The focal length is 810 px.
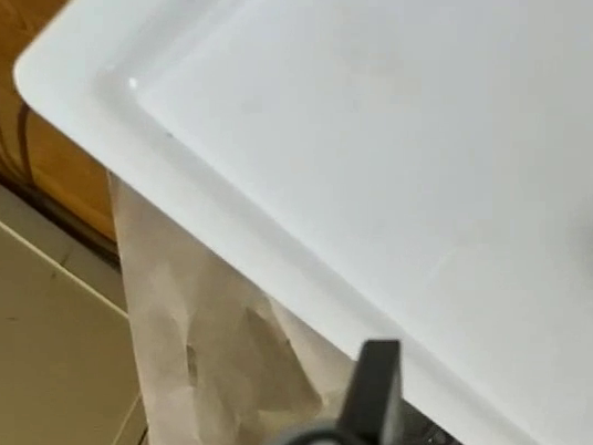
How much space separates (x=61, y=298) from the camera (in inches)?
65.43

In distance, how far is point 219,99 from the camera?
185 mm

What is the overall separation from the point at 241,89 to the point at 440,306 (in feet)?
0.245

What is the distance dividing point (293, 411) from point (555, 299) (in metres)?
0.254

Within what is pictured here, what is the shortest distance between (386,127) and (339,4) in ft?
0.094

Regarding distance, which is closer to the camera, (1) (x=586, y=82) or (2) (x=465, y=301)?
(1) (x=586, y=82)

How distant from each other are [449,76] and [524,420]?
11.7 cm

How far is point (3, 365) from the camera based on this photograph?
5.009 feet

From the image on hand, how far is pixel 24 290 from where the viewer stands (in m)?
1.623

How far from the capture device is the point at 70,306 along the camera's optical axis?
1668 mm

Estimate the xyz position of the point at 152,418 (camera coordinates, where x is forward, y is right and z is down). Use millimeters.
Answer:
(489, -82, 114)

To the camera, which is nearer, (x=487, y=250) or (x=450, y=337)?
(x=487, y=250)

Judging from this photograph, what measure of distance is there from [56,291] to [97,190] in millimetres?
208

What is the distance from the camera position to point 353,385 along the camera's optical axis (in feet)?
0.445

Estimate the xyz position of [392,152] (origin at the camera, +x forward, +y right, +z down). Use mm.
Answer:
(182, 21, -16)

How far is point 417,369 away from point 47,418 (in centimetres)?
141.3

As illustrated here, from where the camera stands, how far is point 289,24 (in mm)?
169

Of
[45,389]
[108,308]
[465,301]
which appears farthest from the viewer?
[108,308]

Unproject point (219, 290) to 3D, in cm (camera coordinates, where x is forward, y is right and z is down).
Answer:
(49.0, -4.3, 4.0)

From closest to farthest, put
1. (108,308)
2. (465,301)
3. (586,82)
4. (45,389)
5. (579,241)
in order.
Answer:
(586,82) < (579,241) < (465,301) < (45,389) < (108,308)

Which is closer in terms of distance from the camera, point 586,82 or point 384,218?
point 586,82

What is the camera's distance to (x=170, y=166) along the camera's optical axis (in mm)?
202

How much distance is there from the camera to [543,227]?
183 mm
